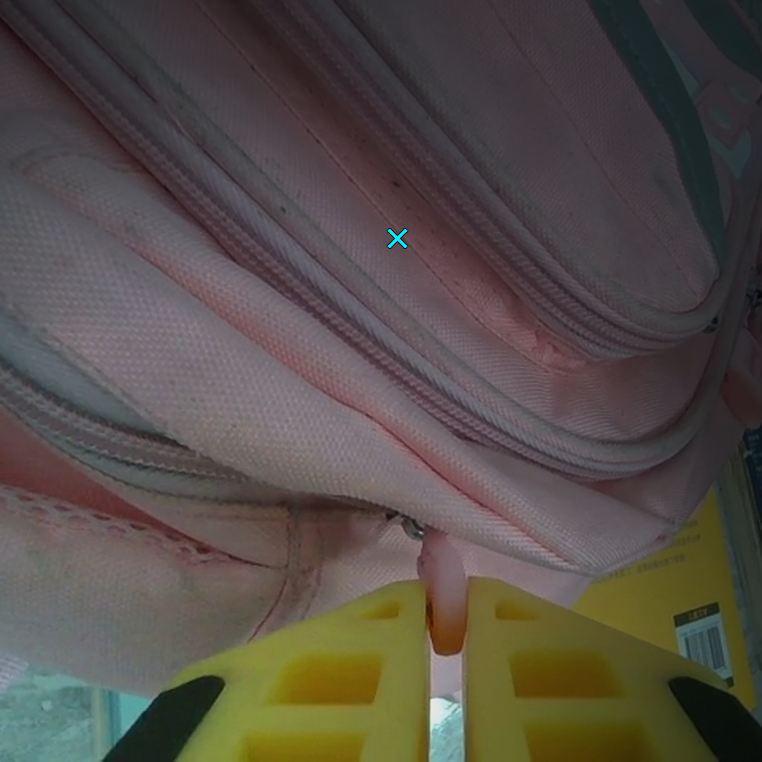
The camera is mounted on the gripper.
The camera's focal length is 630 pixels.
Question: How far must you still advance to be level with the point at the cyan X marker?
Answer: 4.9 cm

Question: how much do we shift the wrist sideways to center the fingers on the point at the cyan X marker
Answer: Left 0.9 cm

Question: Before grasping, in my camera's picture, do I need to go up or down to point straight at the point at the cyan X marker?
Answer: Up

